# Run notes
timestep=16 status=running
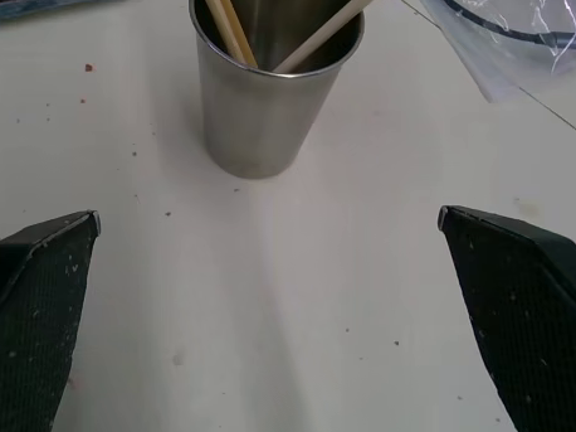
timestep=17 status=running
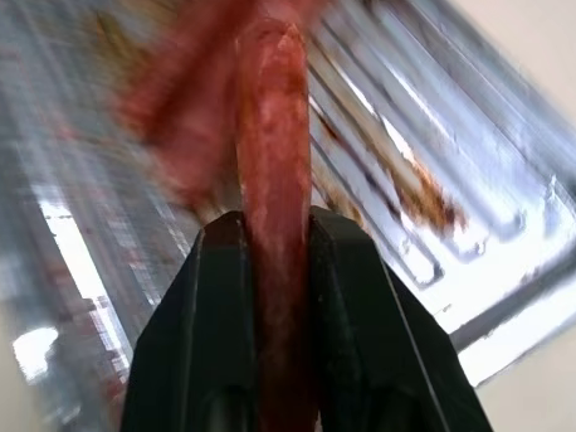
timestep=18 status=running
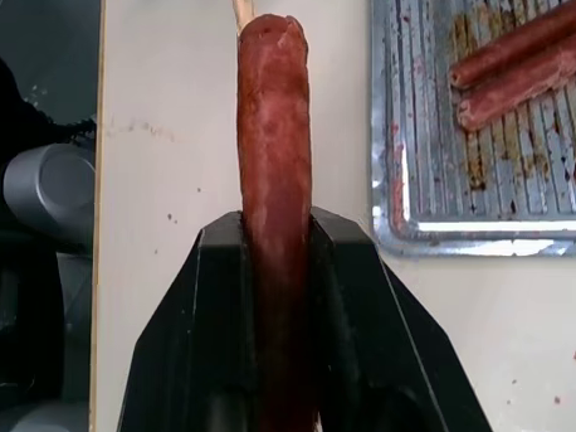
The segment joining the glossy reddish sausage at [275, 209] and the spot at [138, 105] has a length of 25.0 centimetres.
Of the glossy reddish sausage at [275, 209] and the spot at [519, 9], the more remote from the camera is the spot at [519, 9].
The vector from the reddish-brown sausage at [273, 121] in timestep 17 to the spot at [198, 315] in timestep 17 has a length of 3.9 centimetres.
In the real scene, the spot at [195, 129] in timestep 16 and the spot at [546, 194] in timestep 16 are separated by 20.0 centimetres, point to point.
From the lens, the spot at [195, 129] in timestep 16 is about 26.4 centimetres away.
